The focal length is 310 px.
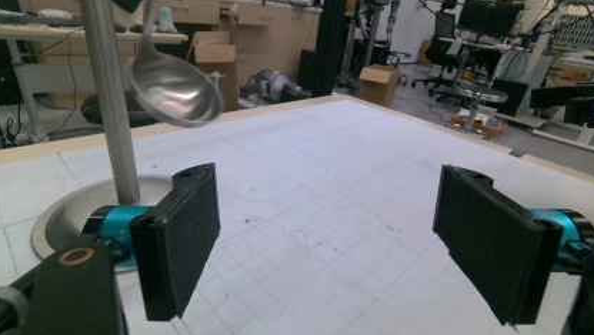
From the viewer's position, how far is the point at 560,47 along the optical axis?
338.1 cm

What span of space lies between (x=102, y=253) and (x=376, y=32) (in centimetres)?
417.4

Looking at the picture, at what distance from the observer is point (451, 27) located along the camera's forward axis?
11.986 ft

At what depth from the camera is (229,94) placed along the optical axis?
2.345 m

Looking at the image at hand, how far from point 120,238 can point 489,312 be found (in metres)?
0.270

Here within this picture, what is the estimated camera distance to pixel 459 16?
135.81 inches

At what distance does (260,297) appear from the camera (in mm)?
228

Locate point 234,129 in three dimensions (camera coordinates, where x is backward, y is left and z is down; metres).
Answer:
(-0.516, 0.103, -0.064)

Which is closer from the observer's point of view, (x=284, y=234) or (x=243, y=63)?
(x=284, y=234)

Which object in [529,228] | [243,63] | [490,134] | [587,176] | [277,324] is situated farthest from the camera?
[243,63]

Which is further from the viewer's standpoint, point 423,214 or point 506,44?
point 506,44

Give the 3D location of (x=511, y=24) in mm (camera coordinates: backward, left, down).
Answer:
(-3185, -2227, -1480)

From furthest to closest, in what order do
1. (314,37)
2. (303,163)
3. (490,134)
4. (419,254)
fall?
(314,37) → (490,134) → (303,163) → (419,254)

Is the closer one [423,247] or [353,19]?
[423,247]

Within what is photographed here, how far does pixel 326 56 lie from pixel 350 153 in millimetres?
1172

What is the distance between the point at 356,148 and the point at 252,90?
2.357m

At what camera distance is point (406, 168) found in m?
0.452

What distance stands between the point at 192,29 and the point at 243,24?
0.441 meters

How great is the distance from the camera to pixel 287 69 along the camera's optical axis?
3.435m

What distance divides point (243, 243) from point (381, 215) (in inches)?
6.05

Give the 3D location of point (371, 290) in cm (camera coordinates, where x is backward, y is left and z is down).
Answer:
(-24.6, -6.0, 9.8)

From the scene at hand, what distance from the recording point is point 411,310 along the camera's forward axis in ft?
0.763

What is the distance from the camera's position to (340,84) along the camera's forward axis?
366.3cm
